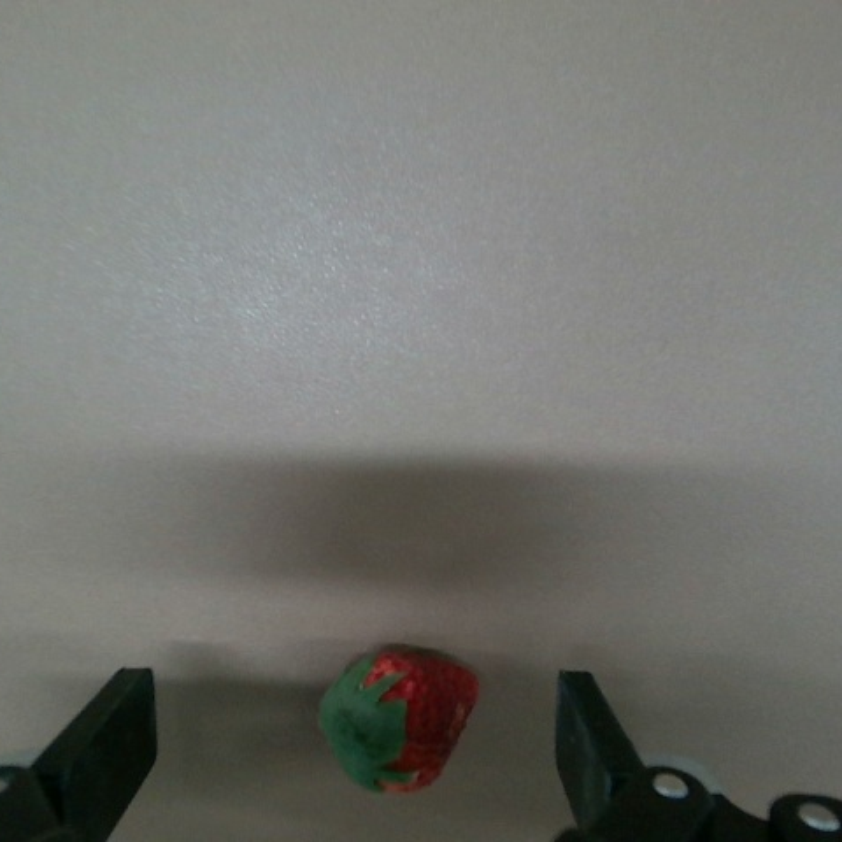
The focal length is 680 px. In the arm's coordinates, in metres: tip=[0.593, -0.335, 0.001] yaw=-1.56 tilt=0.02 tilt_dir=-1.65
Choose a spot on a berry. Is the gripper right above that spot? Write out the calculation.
Berry: at (399, 720)
Going straight down, the gripper lands at: (357, 685)
Error right in the picture ≈ 0.009 m
Error up in the picture ≈ 0.001 m
Picture right, in the arm's axes = (cos(yaw), sin(yaw)) = (cos(-1.56), sin(-1.56)) = (0.011, -1.000)
Picture up, in the arm's axes = (-sin(yaw), cos(yaw)) = (1.000, 0.011)
Move = error right × picture right + error up × picture up = 0.009 × (0.011, -1.000) + 0.001 × (1.000, 0.011) = (0.001, -0.009) m
Target = tip + move = (0.593, -0.335) + (0.001, -0.009) = (0.594, -0.344) m
Length of the move = √(0.001² + (-0.009)²) = 0.009 m
Lined up (within 0.02 m)? 0.009 < 0.02, so yes
